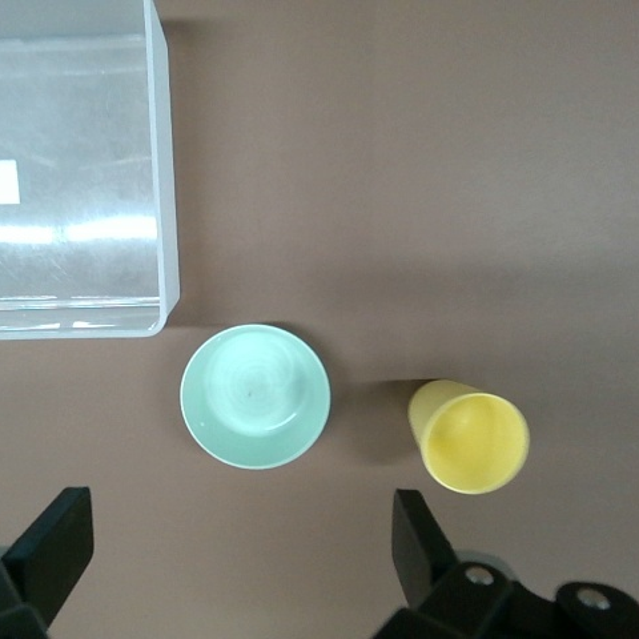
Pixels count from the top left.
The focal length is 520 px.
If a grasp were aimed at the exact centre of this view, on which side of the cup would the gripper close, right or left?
left

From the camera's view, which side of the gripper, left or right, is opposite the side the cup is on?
left

